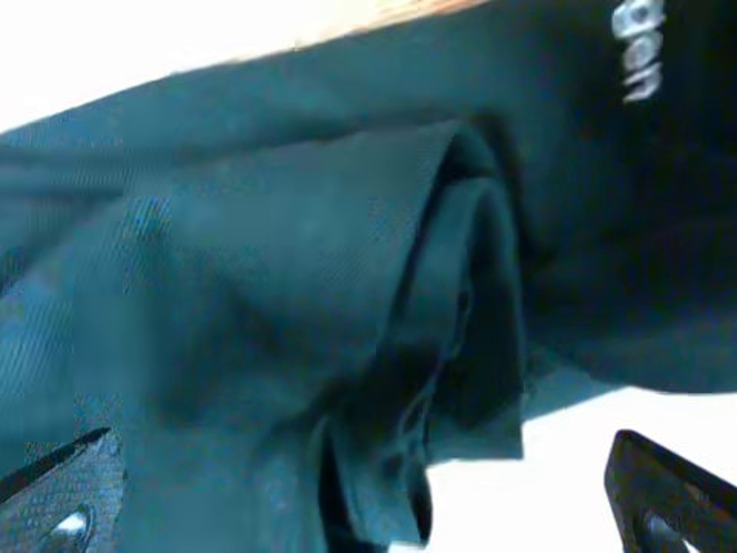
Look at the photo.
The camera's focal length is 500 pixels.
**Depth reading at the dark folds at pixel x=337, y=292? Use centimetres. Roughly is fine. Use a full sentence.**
Measured from the camera, the dark folds at pixel x=337, y=292 are 12 centimetres away.

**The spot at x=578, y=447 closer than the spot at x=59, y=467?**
no

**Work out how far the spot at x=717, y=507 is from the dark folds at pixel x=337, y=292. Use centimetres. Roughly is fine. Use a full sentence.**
The distance from the spot at x=717, y=507 to the dark folds at pixel x=337, y=292 is 8 centimetres.

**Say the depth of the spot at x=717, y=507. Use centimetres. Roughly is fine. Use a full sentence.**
The photo places the spot at x=717, y=507 at a depth of 7 centimetres.

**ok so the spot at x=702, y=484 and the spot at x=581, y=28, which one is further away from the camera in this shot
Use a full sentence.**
Of the spot at x=702, y=484 and the spot at x=581, y=28, the camera is farther from the spot at x=581, y=28.

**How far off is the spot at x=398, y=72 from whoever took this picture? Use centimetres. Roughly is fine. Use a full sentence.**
In this image, the depth of the spot at x=398, y=72 is roughly 12 centimetres.

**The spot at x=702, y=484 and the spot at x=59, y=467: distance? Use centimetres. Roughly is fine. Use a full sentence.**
A straight line from the spot at x=702, y=484 to the spot at x=59, y=467 would be 10 centimetres long.

